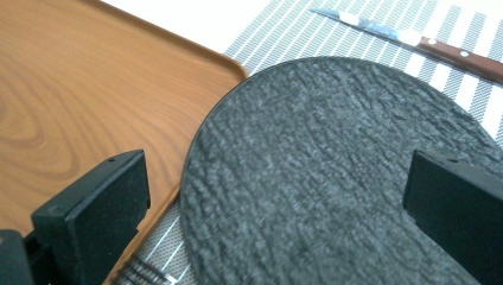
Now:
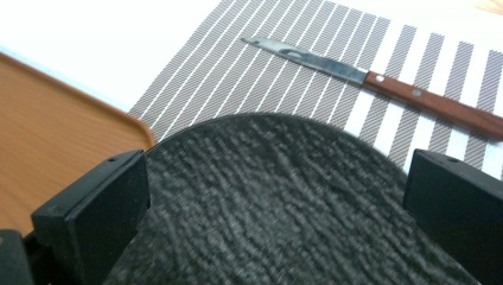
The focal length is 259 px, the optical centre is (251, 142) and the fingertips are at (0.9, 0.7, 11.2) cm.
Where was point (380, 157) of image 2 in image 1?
[436, 92]
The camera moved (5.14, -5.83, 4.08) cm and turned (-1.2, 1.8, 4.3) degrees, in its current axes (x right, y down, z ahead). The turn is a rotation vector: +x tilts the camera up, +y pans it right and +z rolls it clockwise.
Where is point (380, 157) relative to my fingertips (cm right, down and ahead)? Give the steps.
In image 1: (436, 92)
Lens distortion: small
With the camera's turn undone = (436, 92) rotated by (1.2, -1.8, -4.3) degrees = (420, 74)
Shift in y = 74 - 157 = -83 px
Pixels from centre = 74 - 142 = -68 px
Depth = (focal length × move down - pixels from centre × move ahead) / shift = (259 × (-5.83) - (-68) × 4.08) / (-83) = (-1509.97 - (-277.44)) / (-83) = -1232.53 / (-83) = 14.8 cm
Right of the camera = (x - centre x) × depth / focal length = (380 - 251) × 14.8 / 259 = 7.4 cm
Down from the camera = (y - centre y) × depth / focal length = (157 - 142) × 14.8 / 259 = 0.9 cm
From the fingertips = (right, down, depth) - fingertips = (7.4, 0.9, 14.8) - (0.9, 0.7, 11.2) = (6.5, 0.2, 3.6) cm
Would closing now pinch that exact spot? no
